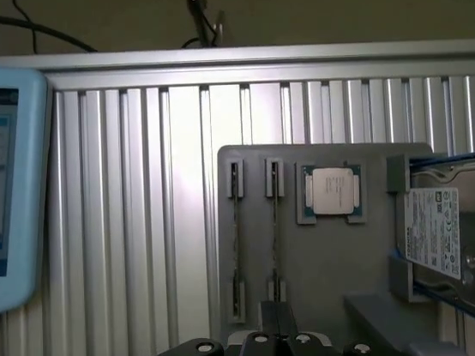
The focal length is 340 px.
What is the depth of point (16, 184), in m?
0.288
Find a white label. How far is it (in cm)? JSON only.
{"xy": [454, 242], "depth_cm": 22.8}
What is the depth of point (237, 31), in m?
1.208
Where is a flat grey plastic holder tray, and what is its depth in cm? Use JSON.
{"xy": [317, 268], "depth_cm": 31.8}
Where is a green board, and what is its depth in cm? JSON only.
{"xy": [275, 224], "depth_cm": 31.6}
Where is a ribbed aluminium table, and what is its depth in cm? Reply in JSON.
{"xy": [129, 233], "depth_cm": 32.8}
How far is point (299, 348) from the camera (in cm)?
10.3
